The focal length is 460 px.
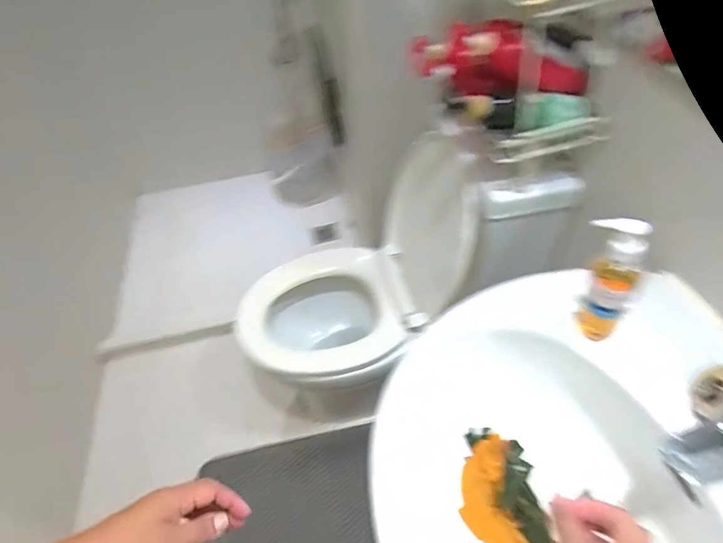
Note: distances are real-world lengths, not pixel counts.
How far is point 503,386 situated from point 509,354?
4.7cm

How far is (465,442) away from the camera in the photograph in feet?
2.02

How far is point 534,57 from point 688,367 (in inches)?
17.24

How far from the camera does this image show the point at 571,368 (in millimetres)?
623

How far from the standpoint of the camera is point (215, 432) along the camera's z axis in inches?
53.43

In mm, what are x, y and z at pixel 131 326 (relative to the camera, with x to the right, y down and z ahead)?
(-761, 184, 1521)

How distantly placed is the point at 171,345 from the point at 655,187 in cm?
144.5

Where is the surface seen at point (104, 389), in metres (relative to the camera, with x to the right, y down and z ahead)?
(-0.812, 0.373, 1.450)

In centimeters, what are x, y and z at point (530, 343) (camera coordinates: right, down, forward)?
(23.2, 9.9, 63.1)

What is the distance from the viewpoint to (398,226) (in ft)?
3.80

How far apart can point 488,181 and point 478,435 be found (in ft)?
1.35

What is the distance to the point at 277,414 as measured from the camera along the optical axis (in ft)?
4.47

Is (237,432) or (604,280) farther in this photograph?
(237,432)

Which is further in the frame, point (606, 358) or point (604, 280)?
point (606, 358)

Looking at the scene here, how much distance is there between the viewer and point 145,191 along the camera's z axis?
233.6 cm

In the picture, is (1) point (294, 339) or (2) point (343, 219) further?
(2) point (343, 219)

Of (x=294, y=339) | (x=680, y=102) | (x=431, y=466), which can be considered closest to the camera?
(x=431, y=466)

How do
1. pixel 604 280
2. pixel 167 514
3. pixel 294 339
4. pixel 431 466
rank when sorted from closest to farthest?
pixel 167 514
pixel 604 280
pixel 431 466
pixel 294 339

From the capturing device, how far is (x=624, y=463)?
60.1 cm

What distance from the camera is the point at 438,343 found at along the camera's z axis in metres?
0.63

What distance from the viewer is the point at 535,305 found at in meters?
0.64

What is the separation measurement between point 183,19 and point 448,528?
0.71 metres

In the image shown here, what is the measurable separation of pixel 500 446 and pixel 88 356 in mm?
1332
